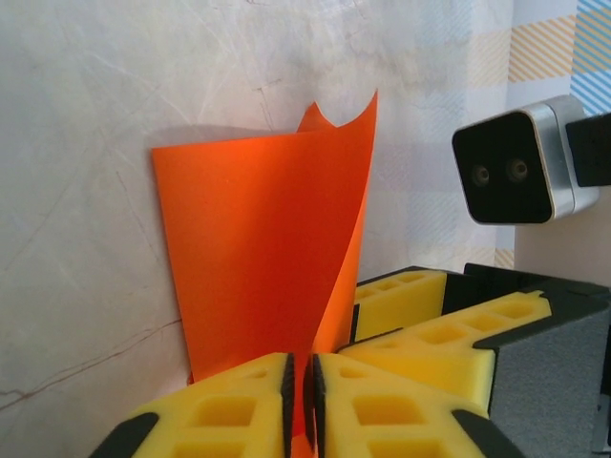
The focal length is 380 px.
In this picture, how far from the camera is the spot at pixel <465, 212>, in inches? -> around 13.9 inches
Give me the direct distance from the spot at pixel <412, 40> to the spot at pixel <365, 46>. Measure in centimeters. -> around 6.5 centimeters
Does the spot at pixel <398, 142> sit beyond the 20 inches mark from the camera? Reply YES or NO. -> NO
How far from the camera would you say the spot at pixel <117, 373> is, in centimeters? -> around 8.1 centimeters
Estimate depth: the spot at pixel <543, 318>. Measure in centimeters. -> around 9.6 centimeters
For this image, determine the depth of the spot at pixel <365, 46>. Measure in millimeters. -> around 164 millimeters
